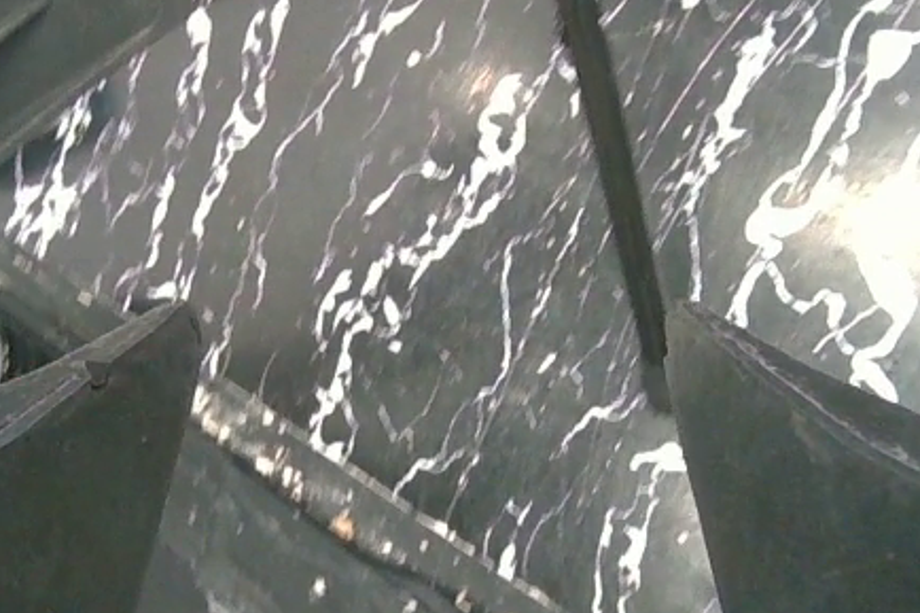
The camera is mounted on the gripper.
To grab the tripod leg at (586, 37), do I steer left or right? right
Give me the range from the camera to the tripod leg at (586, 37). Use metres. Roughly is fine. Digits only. 0.24
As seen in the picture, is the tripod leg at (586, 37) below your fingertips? no
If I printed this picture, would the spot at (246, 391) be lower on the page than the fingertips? yes
